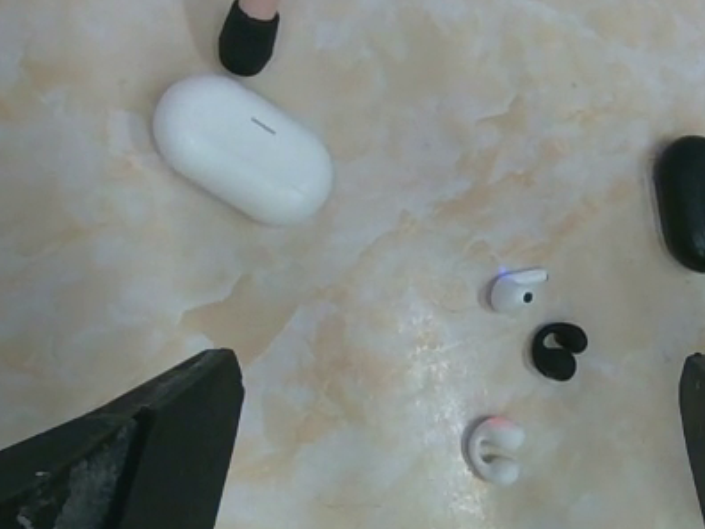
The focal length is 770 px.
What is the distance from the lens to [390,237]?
0.319 metres

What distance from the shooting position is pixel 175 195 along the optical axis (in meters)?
0.295

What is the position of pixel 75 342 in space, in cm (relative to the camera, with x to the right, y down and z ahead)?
(-9.4, 2.7, 27.9)

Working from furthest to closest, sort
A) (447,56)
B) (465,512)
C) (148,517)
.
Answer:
1. (447,56)
2. (465,512)
3. (148,517)

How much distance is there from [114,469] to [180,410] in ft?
0.076

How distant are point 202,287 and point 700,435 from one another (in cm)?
20.3

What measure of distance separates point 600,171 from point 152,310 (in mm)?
210

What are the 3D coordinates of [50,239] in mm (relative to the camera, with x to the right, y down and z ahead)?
(-103, -8, 280)

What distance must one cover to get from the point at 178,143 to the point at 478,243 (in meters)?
0.131

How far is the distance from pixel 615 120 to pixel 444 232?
111 mm

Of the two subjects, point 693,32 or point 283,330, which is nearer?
point 283,330

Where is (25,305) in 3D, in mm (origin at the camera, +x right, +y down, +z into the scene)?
(-109, 14, 276)

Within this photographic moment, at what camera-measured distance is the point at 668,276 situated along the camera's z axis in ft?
1.188

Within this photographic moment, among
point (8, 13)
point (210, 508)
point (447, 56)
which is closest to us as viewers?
point (210, 508)

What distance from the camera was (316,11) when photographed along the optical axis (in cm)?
32.1

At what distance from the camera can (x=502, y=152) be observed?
0.340 m

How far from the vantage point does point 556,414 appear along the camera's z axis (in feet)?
1.096

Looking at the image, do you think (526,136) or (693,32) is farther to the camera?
(693,32)

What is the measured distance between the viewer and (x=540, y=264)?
341 mm

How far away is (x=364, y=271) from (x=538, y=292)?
0.271 ft

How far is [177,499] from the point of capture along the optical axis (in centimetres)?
12.2

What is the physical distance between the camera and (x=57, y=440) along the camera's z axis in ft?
0.338
